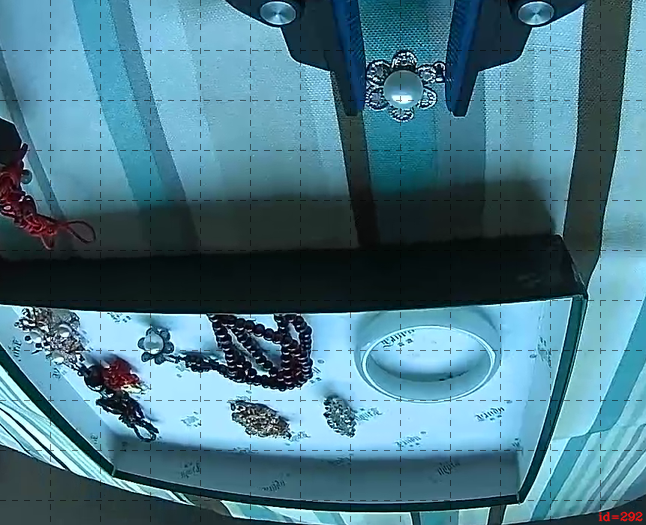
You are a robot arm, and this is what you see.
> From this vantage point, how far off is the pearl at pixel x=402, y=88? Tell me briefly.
12 cm.
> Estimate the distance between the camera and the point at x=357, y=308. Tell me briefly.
Depth: 16 cm.
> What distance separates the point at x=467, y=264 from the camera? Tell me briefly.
16 cm or so.
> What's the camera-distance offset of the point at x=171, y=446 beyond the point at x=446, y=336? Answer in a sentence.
The gap is 14 cm.
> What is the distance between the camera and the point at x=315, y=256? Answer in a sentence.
The depth is 18 cm.
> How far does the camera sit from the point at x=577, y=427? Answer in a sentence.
It's about 26 cm away.
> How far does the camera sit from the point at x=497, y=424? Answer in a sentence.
The point at x=497, y=424 sits about 26 cm away.
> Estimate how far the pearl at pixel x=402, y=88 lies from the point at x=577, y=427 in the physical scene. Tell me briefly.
About 26 cm.
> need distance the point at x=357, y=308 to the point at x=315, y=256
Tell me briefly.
~4 cm
